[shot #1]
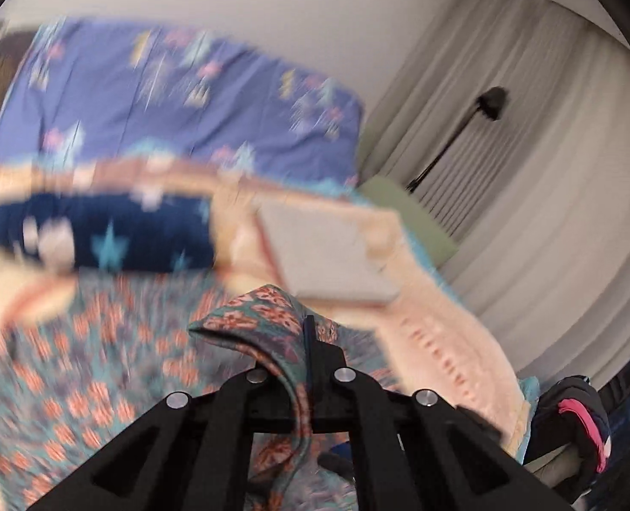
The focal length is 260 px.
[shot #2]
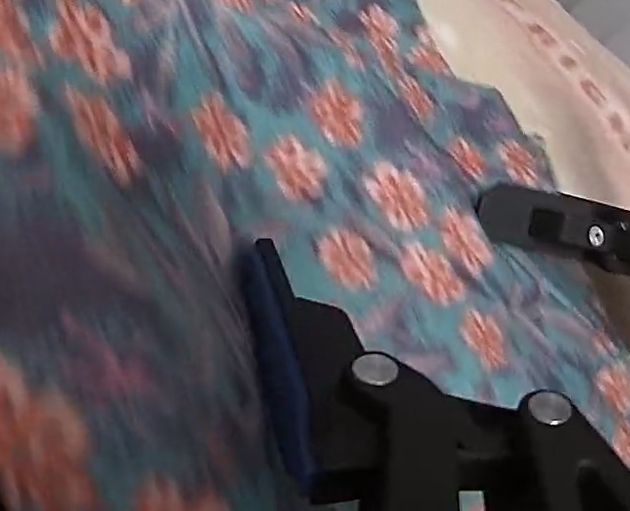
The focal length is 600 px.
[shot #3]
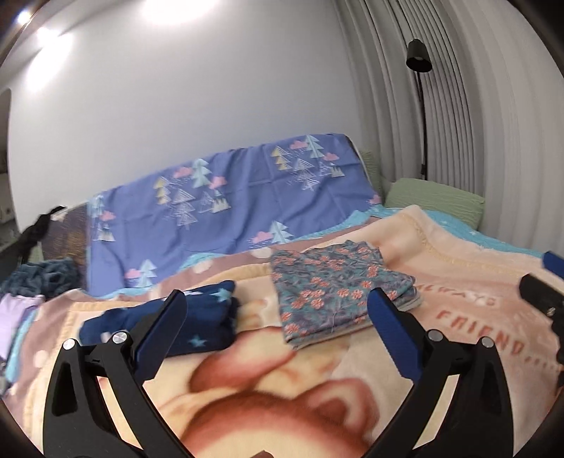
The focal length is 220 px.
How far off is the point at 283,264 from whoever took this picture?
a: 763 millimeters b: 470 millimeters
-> b
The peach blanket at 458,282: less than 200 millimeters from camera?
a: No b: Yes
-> a
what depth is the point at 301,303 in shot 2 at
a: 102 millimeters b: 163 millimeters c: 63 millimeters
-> a
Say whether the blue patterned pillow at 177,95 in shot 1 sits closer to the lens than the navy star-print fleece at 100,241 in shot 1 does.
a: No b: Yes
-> a
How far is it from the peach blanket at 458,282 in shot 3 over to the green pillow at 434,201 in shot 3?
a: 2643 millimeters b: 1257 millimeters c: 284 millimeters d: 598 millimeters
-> d
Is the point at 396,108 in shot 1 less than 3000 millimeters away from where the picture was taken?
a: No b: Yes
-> b
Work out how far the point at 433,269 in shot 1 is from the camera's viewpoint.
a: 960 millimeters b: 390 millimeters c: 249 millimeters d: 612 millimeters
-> a
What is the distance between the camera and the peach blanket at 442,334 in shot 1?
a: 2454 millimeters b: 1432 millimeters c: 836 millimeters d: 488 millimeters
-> d
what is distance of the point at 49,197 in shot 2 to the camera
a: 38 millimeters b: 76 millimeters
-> b
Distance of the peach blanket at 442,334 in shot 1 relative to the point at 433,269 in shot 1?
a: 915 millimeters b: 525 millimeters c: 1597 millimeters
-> b
